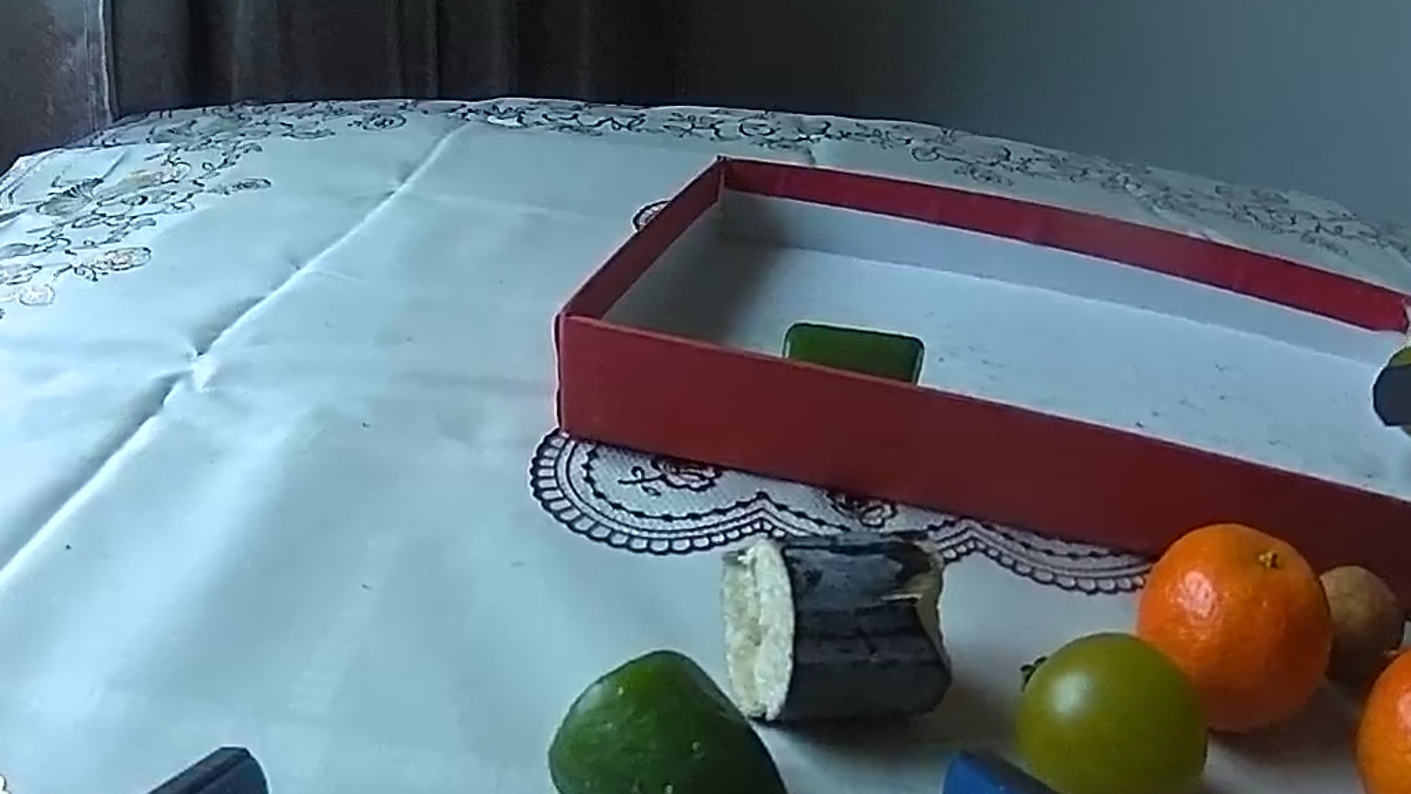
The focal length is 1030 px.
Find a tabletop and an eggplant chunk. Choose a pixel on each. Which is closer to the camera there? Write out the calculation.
Tabletop: at (88, 463), depth ≈ 25.8 cm
Eggplant chunk: at (838, 628), depth ≈ 17.2 cm
Comparison: 17.2 < 25.8
Closer to the camera: eggplant chunk
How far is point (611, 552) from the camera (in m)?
0.234
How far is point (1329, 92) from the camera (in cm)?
93.1
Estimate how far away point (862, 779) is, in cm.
17.4
